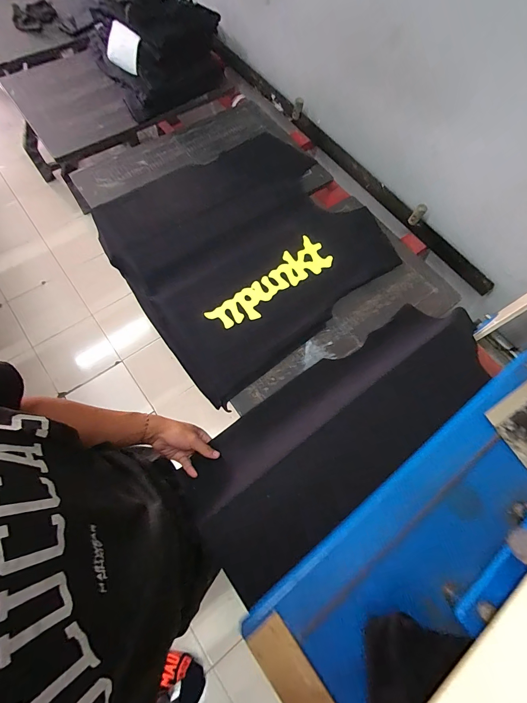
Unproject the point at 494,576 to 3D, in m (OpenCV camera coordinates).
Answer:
(0.257, 0.249, 0.361)

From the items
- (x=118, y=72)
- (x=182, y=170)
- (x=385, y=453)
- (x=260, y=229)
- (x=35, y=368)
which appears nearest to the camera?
(x=385, y=453)

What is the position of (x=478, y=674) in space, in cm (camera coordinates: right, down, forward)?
(18.9, 28.3, 28.5)

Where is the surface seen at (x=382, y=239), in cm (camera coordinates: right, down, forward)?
(31.0, -29.1, 84.4)

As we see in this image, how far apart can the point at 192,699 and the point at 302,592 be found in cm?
124.9

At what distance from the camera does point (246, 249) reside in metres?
0.808

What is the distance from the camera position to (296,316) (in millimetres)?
744

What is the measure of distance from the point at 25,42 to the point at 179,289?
1.407 metres

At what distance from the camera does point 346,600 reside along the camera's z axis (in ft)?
1.313

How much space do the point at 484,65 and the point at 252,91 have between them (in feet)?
2.403

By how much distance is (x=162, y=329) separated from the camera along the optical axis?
74.9cm

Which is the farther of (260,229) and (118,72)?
(118,72)

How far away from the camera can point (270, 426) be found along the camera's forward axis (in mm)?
641

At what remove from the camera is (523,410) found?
50.2cm

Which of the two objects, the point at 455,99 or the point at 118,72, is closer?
the point at 455,99

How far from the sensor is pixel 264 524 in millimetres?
554

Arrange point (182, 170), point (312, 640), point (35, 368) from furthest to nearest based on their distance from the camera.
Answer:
point (35, 368) → point (182, 170) → point (312, 640)

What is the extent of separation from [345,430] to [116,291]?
1.650m

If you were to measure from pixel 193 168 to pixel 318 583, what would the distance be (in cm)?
101.4

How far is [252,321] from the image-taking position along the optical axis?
2.446 ft

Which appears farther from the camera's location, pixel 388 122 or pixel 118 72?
pixel 118 72

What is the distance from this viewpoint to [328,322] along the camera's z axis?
0.746 m

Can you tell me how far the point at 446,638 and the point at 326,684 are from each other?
0.148 metres
